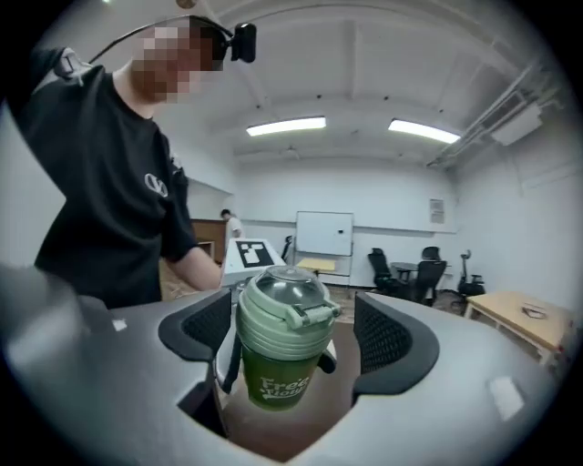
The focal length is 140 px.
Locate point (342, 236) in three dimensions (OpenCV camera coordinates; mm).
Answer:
(1130, 195, 2833)

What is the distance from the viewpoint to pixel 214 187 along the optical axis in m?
3.040

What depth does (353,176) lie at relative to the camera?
2942 mm

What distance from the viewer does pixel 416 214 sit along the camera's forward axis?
2.491 m

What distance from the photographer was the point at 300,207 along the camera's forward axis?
3291 mm

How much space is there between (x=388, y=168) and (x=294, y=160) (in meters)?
2.333

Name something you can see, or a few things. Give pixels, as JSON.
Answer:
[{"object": "flip clasp", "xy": [312, 316]}]

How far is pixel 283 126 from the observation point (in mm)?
1856

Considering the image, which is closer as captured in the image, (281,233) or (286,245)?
(286,245)

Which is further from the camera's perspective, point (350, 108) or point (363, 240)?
point (363, 240)

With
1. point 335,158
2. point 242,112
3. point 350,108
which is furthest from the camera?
point 335,158

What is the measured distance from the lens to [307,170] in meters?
3.257

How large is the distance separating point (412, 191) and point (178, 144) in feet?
16.542

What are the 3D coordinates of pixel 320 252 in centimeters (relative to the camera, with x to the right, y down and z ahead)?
(65.9, 56.3, 295.9)

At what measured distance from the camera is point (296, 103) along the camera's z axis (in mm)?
1902

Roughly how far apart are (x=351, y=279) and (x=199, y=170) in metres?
4.190

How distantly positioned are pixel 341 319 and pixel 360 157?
3432 millimetres

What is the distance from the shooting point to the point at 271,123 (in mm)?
1807
